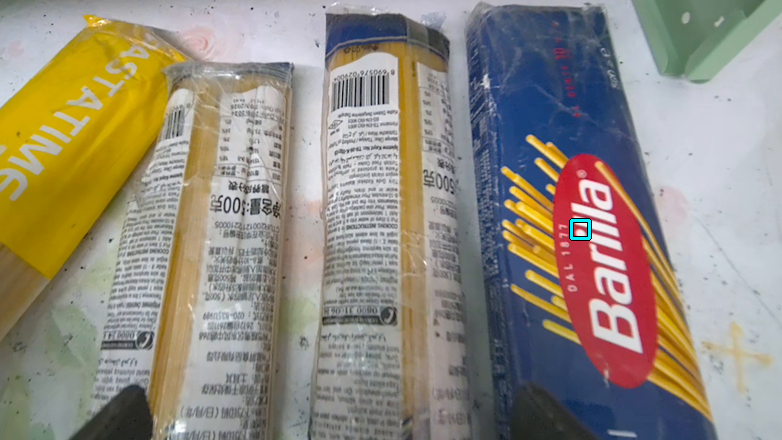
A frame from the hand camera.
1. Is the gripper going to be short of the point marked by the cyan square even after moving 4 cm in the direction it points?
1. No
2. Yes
2
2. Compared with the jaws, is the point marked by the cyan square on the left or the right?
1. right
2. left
1
